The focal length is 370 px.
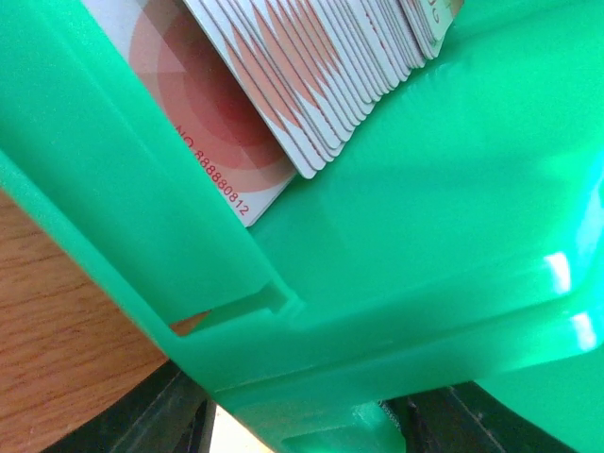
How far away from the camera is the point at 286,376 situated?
0.217 ft

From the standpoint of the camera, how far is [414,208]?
0.070 m

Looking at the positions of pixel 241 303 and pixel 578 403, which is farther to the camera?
pixel 578 403

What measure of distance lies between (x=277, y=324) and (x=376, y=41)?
0.095m

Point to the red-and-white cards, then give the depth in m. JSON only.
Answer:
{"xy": [284, 85], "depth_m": 0.097}

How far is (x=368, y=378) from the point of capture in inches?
2.45

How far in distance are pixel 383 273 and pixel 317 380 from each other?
22 mm

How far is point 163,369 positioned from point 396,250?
5.1cm

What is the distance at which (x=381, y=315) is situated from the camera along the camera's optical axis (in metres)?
0.057

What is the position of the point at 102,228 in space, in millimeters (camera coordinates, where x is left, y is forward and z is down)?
(31, 58, 0)

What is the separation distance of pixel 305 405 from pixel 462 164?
5.6cm

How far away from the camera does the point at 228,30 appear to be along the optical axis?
8.2 cm

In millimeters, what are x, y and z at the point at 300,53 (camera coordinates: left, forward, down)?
(0, 99, -47)

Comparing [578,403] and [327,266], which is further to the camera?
[578,403]

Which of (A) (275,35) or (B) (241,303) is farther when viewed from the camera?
(A) (275,35)

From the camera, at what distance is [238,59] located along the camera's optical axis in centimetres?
8.7

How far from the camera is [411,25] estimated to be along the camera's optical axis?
0.119m

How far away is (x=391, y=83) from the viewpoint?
0.120 m
